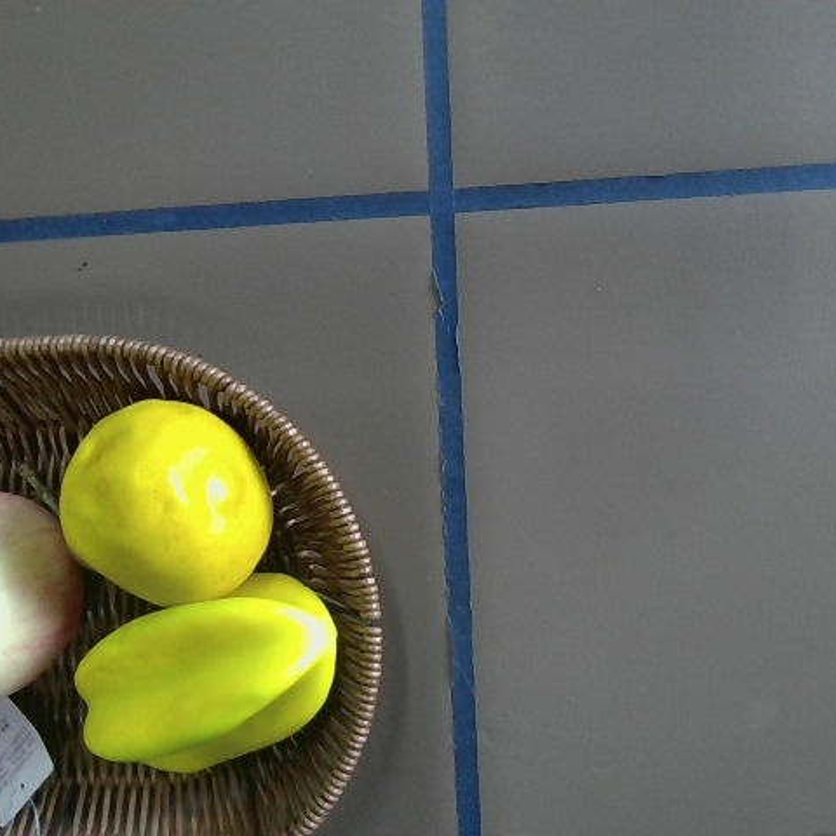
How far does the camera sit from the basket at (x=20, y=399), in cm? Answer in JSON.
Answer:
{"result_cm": 33.2}
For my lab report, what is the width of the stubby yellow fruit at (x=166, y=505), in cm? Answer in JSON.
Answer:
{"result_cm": 7.4}
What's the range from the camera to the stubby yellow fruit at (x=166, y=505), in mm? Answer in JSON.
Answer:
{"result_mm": 271}
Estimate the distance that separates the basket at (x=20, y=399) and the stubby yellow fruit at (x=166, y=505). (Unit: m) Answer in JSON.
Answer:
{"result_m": 0.111}
